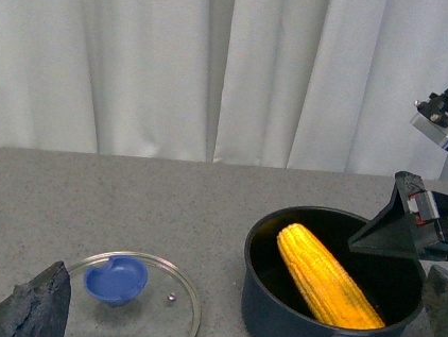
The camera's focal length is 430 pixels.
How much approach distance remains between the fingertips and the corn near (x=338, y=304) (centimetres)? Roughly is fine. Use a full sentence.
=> The corn near (x=338, y=304) lies ahead of the gripper tips, along the gripper axis, by 20 centimetres.
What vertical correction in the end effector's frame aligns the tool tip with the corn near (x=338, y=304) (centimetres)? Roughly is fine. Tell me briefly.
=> Move the gripper 20 centimetres down.
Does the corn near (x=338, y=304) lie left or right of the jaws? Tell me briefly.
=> The corn near (x=338, y=304) lies to the gripper's right.
